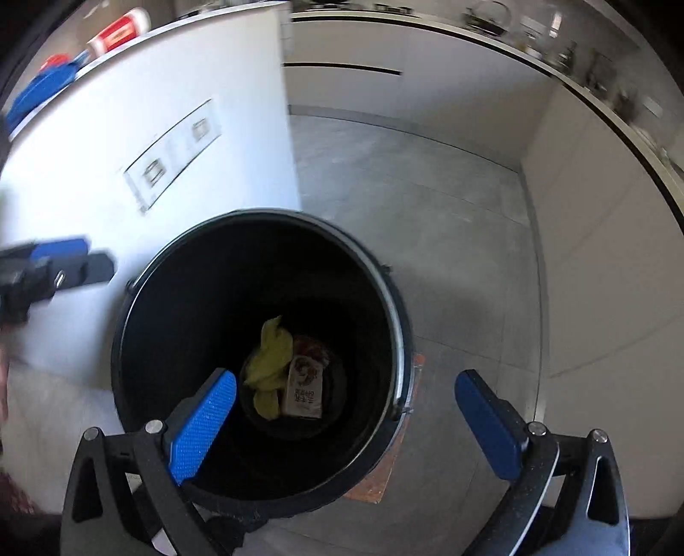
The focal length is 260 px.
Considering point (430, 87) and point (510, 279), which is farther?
point (430, 87)

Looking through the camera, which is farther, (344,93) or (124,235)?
(344,93)

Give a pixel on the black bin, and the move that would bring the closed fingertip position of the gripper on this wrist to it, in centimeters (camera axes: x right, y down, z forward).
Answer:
(398, 325), offset (3.4, -1.7, 4.0)

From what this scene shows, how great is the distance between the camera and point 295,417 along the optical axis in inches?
12.61

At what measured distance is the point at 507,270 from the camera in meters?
0.983

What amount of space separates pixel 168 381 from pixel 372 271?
232mm

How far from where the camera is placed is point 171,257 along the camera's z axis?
7.87 inches

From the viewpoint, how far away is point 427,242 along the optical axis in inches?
40.47

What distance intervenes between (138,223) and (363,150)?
1318 mm

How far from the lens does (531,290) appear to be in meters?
0.941

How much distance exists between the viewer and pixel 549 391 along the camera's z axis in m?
0.661

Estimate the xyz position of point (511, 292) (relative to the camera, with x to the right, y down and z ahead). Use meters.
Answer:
(0.693, -0.013, 0.936)

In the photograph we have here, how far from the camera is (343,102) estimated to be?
1.359 m

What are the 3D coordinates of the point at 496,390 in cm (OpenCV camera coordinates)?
(53.2, 33.2, 76.9)

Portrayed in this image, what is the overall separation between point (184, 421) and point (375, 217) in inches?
42.99

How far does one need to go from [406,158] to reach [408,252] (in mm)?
664

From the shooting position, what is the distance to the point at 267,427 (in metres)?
0.310

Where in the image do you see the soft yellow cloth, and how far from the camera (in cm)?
(269, 363), 33.2 cm

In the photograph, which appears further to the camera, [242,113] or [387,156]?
[387,156]
